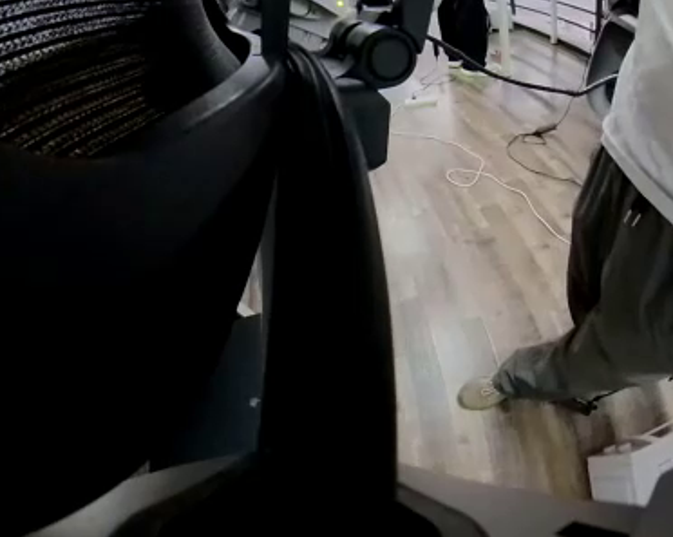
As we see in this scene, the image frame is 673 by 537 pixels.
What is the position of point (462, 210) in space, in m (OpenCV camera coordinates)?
(0.634, -0.301, 1.361)

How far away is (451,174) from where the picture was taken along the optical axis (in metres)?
1.53

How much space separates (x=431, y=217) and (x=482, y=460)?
1092mm

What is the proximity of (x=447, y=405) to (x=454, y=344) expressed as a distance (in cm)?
23.5

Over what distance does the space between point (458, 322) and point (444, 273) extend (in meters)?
0.24

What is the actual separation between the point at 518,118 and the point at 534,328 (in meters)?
1.55

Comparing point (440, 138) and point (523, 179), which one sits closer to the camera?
point (523, 179)

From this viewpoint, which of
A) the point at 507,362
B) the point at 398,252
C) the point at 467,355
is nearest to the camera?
the point at 507,362

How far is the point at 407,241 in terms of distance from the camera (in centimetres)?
134.7

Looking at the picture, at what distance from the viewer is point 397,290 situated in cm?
121.1

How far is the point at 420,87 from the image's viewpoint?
7.391ft

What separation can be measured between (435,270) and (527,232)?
486 mm

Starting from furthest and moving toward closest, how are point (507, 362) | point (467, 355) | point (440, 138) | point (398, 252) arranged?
point (440, 138) > point (398, 252) > point (467, 355) > point (507, 362)

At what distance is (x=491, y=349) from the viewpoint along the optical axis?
0.95 metres

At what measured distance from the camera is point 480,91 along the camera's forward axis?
2017 millimetres

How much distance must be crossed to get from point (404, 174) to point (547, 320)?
110.2 centimetres

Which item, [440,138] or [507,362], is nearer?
[507,362]

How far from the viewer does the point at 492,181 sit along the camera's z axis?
4.638 feet

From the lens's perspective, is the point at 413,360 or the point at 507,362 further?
the point at 413,360

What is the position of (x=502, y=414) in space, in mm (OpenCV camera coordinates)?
(591, 479, 805)

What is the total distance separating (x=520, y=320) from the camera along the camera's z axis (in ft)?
3.19

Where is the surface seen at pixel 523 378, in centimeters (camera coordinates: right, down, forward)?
(58.9, 31.5, 73.3)

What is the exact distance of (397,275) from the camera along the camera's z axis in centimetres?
125.4
